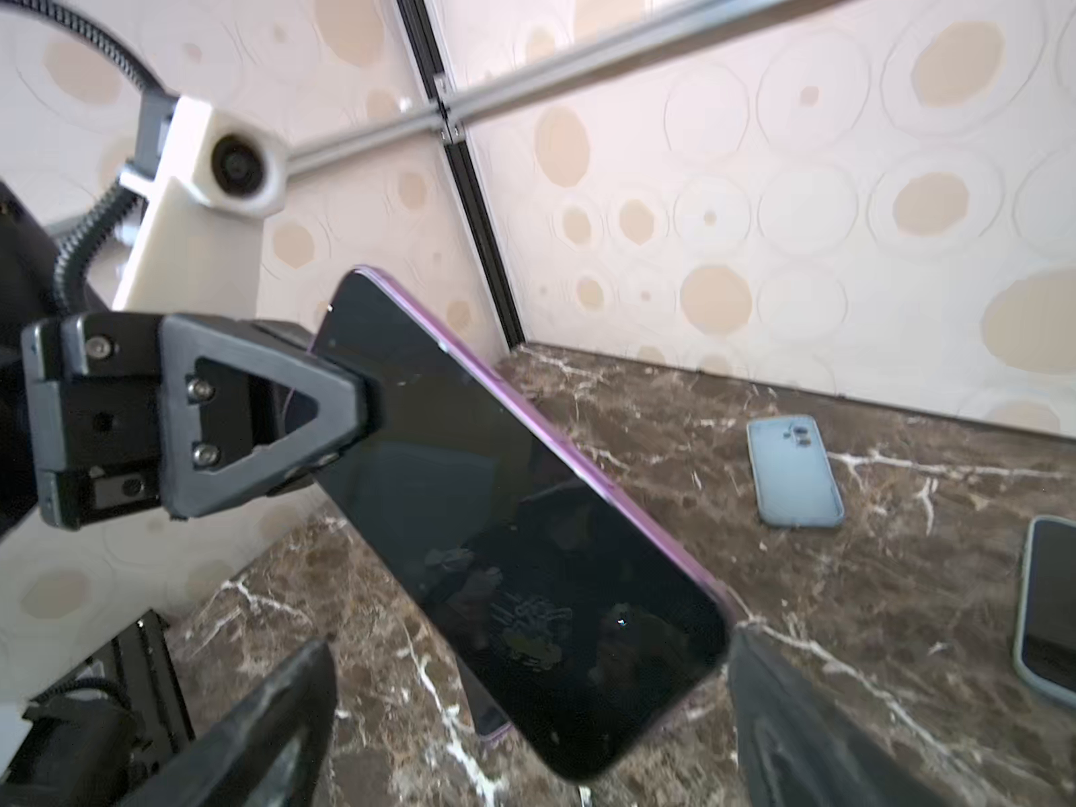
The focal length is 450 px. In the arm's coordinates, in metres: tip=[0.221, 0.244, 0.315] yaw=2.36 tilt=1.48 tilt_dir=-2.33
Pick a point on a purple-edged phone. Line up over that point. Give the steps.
Purple-edged phone: pixel (565, 598)
Spot straight below the gripper: (570, 751)
Error right in the picture ≈ 0.006 m
Error up in the picture ≈ 0.020 m
Picture right, in the arm's axes = (cos(yaw), sin(yaw)) = (cos(2.36), sin(2.36)) = (-0.710, 0.704)
Picture up, in the arm's axes = (-sin(yaw), cos(yaw)) = (-0.704, -0.710)
Move = error right × picture right + error up × picture up = 0.006 × (-0.710, 0.704) + 0.020 × (-0.704, -0.710) = (-0.018, -0.010) m
New position = tip + move = (0.221, 0.244) + (-0.018, -0.010) = (0.203, 0.234) m
Distance to move = √((-0.018)² + (-0.010)²) = 0.021 m
Lined up to begin with (within 0.02 m)? 0.021 ≥ 0.02, so no
